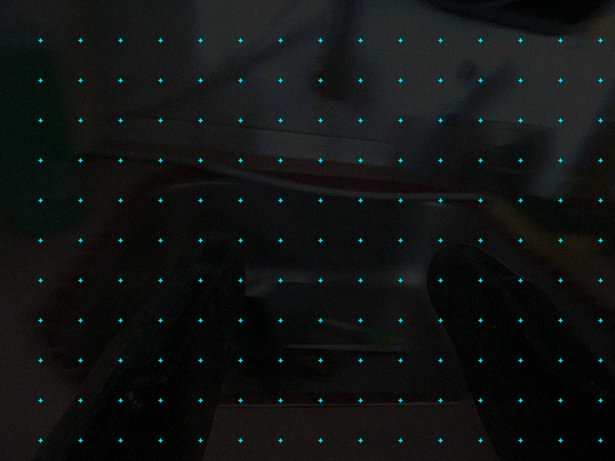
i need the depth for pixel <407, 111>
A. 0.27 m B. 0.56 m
B
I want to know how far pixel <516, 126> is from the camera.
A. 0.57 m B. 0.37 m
A
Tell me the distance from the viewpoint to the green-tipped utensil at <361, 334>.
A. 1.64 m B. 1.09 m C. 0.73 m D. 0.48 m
D
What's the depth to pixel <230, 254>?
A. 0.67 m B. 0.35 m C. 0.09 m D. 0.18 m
C
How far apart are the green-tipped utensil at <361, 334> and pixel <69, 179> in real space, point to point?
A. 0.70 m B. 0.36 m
B
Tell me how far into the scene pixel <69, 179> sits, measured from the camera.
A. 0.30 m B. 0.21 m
A
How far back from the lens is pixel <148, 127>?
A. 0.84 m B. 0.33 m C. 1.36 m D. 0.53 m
D
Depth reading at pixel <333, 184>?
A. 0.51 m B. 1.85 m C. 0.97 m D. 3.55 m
A
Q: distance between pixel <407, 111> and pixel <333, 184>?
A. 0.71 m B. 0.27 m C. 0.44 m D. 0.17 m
D
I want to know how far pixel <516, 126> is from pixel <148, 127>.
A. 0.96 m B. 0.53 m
B
